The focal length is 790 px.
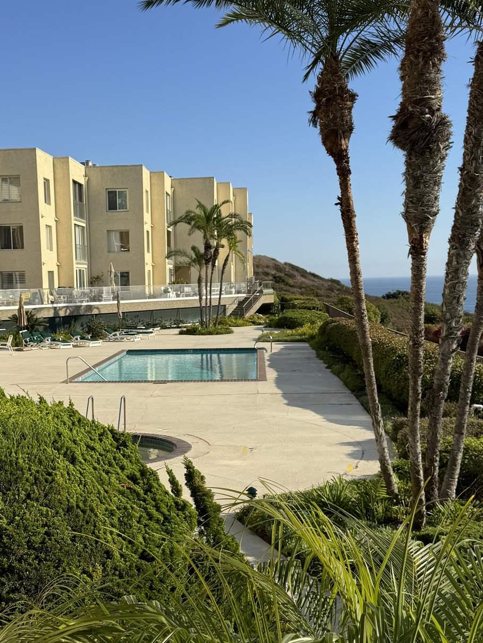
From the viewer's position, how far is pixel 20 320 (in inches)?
1366

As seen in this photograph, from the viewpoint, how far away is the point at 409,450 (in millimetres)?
8540

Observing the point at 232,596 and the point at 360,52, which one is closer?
the point at 232,596

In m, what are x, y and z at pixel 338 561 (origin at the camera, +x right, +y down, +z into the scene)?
(0.31, 0.77, 2.49)

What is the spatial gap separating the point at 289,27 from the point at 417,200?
9.22 feet

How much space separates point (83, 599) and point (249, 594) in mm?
936

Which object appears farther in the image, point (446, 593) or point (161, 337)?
point (161, 337)

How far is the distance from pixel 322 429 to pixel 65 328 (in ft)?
95.1

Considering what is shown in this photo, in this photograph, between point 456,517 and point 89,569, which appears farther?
point 89,569

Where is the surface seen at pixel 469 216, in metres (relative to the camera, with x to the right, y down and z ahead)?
(2.22, -1.01, 8.09)

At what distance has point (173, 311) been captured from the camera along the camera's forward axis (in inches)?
1958

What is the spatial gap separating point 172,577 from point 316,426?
11.3 meters

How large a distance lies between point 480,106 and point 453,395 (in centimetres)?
863

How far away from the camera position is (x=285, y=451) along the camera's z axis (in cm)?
1185

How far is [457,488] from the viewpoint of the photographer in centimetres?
943

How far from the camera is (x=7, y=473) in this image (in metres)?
3.83

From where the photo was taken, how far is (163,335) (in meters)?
37.5

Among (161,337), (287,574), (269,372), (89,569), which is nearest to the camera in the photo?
(287,574)

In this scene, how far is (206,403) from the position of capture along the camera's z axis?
1642cm

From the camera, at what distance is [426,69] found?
316 inches

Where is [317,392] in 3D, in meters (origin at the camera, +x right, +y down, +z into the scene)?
(1.71, 1.63, 18.02)

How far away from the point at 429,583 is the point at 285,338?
99.9 ft

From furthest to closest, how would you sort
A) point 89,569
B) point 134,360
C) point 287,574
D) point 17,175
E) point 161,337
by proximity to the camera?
point 17,175, point 161,337, point 134,360, point 89,569, point 287,574
